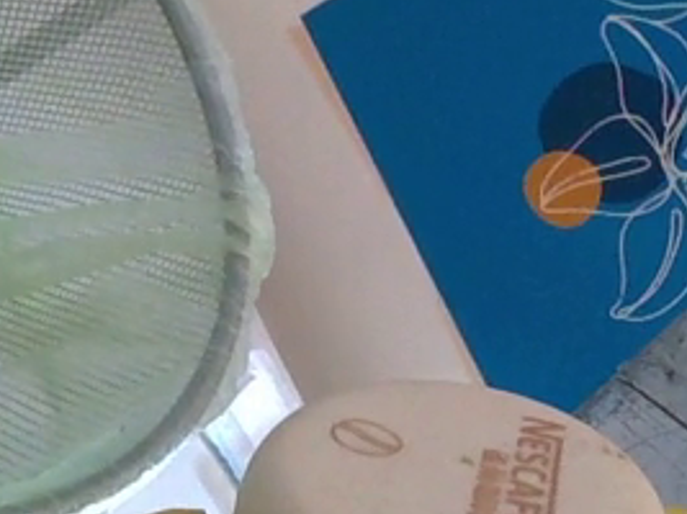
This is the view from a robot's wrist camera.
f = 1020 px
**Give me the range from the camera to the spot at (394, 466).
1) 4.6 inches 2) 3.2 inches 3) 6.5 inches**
2

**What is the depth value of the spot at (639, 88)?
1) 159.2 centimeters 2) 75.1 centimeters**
2

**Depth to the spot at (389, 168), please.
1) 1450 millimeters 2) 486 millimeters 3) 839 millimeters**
3

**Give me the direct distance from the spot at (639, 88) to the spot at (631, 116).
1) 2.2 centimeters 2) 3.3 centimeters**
1

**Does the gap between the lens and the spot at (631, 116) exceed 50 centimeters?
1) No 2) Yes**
2

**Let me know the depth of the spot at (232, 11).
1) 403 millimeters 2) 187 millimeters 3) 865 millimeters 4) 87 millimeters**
3

